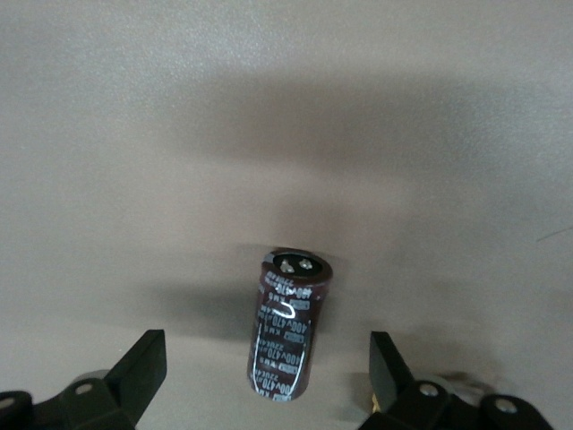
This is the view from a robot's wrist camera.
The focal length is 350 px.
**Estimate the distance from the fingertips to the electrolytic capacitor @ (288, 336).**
27 millimetres

